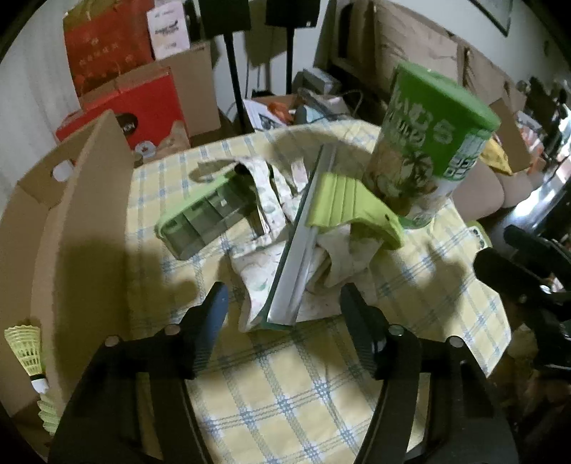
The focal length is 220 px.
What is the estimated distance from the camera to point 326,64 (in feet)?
2.50

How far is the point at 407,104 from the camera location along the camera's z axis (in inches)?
4.93

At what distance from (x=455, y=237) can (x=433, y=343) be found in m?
0.20

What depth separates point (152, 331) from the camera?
0.14m

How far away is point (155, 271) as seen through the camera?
0.17 metres

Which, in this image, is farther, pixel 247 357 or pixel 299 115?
pixel 299 115

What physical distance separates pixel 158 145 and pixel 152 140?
22 mm

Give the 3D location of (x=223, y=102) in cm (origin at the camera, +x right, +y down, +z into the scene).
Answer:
(-27.6, -57.6, 84.4)

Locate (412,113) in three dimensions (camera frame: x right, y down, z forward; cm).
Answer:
(9.4, -8.6, 12.5)

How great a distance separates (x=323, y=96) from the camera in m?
0.61

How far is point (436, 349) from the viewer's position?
60mm

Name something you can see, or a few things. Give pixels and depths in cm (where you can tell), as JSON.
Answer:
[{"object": "brown cardboard box", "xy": [53, 232]}, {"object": "green handle", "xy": [342, 203], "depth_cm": 17.5}, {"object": "crumpled white patterned cloth", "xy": [342, 256], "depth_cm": 15.3}]

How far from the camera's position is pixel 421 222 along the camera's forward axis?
0.20 meters

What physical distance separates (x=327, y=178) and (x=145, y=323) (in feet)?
0.69

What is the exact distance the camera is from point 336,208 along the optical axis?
172 mm

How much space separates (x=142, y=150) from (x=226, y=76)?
560 mm

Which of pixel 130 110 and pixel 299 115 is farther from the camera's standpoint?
pixel 299 115
